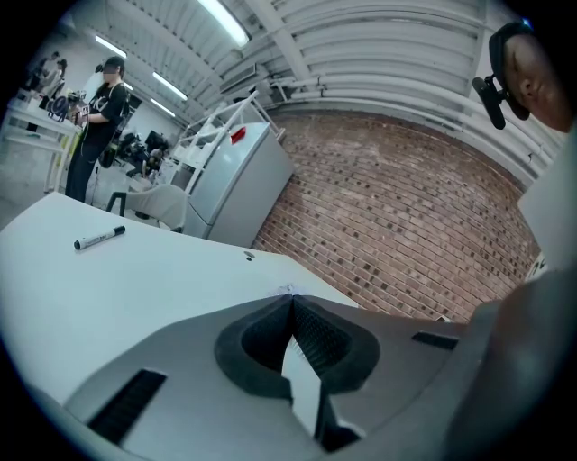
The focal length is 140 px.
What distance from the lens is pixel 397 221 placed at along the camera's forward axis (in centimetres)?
88.8

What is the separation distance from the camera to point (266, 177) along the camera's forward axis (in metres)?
1.107

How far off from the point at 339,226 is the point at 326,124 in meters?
1.286

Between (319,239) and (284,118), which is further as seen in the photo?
(284,118)

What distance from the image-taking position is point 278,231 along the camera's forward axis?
1324 mm

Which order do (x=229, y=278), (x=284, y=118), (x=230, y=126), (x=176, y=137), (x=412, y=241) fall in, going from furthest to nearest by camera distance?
(x=176, y=137) > (x=284, y=118) > (x=230, y=126) > (x=412, y=241) > (x=229, y=278)

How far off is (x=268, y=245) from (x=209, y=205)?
2.160 ft

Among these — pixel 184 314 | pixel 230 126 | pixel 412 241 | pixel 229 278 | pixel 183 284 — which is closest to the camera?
pixel 184 314

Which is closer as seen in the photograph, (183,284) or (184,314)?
(184,314)

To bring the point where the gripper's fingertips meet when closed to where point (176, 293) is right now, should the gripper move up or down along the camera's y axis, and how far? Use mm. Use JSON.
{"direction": "down", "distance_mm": 74}

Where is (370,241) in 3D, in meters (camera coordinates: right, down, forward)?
(0.612, 0.106, 0.947)

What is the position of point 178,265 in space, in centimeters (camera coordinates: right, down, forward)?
(-27.6, 9.2, 27.2)

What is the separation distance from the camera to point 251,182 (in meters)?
1.008

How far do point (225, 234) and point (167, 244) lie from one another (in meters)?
0.755

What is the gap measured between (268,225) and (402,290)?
1.300m

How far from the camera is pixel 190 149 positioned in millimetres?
1488

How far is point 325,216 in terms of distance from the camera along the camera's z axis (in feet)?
3.800

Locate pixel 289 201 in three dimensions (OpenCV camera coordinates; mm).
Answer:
(-8, -270, 1353)

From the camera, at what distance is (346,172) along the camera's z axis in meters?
1.157

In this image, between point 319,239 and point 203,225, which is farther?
point 319,239

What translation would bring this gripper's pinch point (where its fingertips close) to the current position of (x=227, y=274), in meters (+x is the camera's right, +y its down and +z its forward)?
(-0.196, 0.085, 0.264)

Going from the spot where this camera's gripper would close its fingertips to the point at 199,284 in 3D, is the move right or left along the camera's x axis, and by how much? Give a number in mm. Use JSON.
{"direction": "left", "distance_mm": 216}

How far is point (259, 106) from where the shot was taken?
3.913 ft

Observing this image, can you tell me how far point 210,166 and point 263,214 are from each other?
0.675 m

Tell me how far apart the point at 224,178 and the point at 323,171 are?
0.907 meters

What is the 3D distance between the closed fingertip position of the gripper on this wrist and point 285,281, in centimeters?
48.4

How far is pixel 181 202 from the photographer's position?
821 mm
